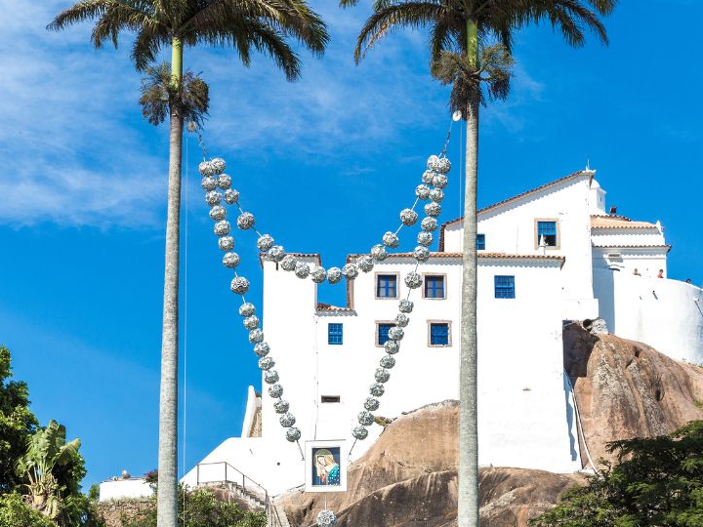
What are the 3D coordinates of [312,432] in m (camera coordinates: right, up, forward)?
(-1.70, -7.52, 59.47)

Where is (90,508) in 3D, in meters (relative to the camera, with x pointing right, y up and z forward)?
(-7.70, -7.24, 39.86)

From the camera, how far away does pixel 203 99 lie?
25.6 metres

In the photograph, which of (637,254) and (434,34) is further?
(637,254)

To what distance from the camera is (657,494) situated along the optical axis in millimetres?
31073

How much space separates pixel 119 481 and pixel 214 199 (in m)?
33.5

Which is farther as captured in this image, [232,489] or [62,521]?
[232,489]

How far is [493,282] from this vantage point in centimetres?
6115

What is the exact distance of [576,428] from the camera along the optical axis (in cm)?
6021

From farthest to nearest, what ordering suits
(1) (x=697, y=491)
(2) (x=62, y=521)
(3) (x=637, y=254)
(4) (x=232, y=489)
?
(3) (x=637, y=254) → (4) (x=232, y=489) → (2) (x=62, y=521) → (1) (x=697, y=491)

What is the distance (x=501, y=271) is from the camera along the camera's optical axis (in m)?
61.2

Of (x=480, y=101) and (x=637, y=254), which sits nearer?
(x=480, y=101)

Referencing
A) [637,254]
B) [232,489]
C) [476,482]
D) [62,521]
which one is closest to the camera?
[476,482]

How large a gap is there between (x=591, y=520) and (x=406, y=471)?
81.2 ft

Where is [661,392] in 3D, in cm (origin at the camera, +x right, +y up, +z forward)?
(1490, -622, 6350)

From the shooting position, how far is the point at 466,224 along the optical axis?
24519 millimetres

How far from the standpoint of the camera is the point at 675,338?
234ft

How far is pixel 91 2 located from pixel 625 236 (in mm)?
55470

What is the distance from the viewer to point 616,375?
62621 mm

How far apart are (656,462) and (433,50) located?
39.5ft

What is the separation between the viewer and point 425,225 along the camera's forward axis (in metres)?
26.8

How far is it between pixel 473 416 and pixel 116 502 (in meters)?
33.1

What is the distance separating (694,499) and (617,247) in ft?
154
